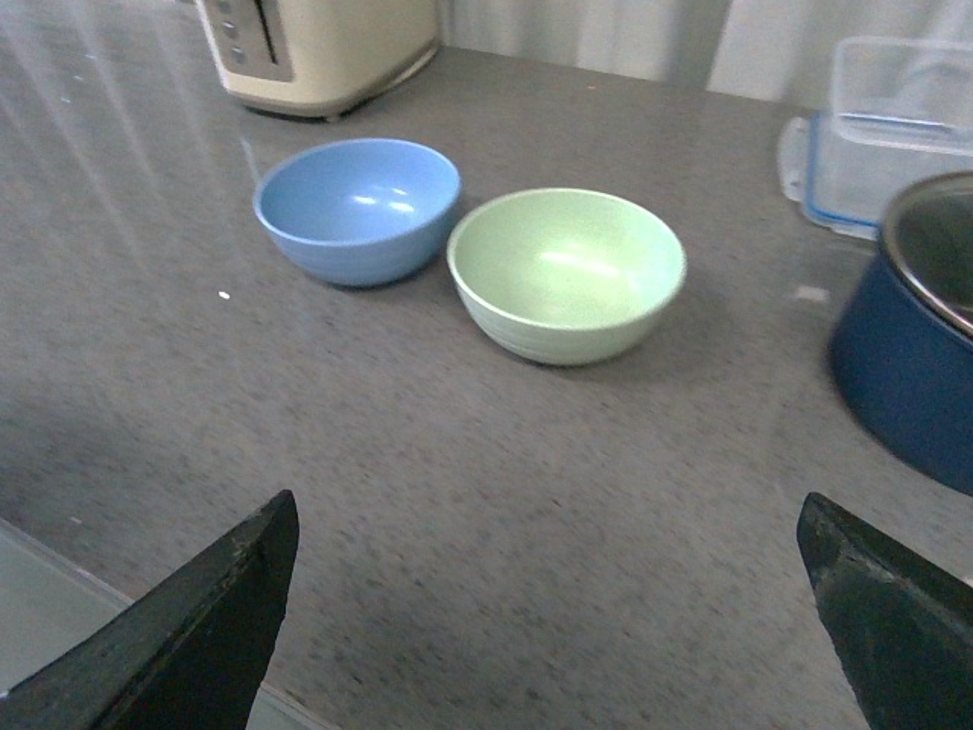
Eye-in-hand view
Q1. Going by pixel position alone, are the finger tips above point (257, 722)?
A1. yes

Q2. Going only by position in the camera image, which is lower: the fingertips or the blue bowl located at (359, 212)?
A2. the fingertips

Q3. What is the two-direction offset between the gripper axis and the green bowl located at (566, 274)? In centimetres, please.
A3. right 4.3 and down 7.5

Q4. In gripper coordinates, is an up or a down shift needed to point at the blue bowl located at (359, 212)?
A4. down

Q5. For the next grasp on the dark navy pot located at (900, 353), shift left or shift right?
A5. right

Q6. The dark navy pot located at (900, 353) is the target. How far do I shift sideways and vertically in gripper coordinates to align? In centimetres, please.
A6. right 18.8 and down 6.5

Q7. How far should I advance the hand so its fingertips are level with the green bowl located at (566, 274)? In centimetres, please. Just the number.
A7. 30.3

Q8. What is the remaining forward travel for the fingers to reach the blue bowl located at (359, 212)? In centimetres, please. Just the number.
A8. 37.4

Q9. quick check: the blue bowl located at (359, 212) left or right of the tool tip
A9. left

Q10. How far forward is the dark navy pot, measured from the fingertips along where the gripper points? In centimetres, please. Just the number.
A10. 17.6

